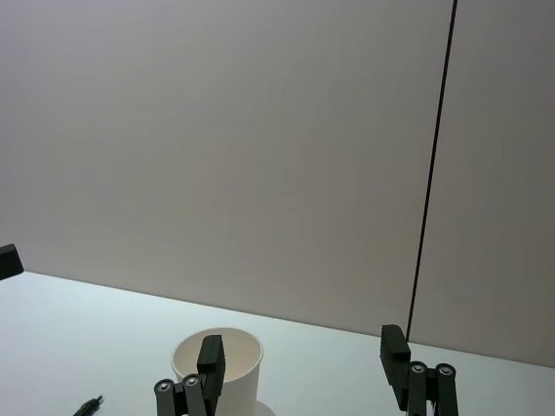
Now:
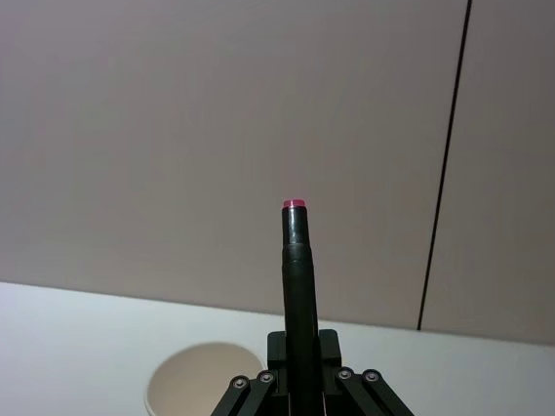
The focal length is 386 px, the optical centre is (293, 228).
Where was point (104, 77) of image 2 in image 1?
[158, 116]
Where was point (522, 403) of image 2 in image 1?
[484, 404]
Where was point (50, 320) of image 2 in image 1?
[98, 309]
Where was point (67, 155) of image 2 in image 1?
[124, 175]
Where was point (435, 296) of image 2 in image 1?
[421, 310]
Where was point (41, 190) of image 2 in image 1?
[100, 202]
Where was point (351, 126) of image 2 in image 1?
[351, 163]
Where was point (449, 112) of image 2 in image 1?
[430, 155]
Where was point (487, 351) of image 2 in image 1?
[463, 360]
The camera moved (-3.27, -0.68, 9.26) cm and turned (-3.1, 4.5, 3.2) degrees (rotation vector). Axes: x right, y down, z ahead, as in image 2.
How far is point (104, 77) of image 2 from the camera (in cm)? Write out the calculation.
Same point in image 1: (158, 116)
Lens distortion: small
With the camera's turn undone = (158, 116) rotated by (3.1, -4.5, -3.2) degrees = (113, 98)
Disparity in y = 98 - 77 = 21 px
Pixels from centre = 98 - 228 = -130 px
Depth = (focal length × move down - pixels from centre × move ahead) / disparity = (386 × (-0.68) - (-130) × 9.26) / 21 = (-262.48 - (-1203.8)) / 21 = 941.32 / 21 = 44.8 cm
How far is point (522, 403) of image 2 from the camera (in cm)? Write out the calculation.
Same point in image 1: (484, 404)
Lens distortion: small
With the camera's turn undone = (484, 404) rotated by (3.1, -4.5, -3.2) degrees = (452, 364)
Disparity in x = 452 - 522 = -70 px
Pixels from centre = 452 - 293 = 159 px
Depth = (focal length × move right - pixels from centre × move ahead) / disparity = (386 × (-3.27) - 159 × 9.26) / (-70) = (-1262.22 - 1472.34) / (-70) = -2734.56 / (-70) = 39.1 cm
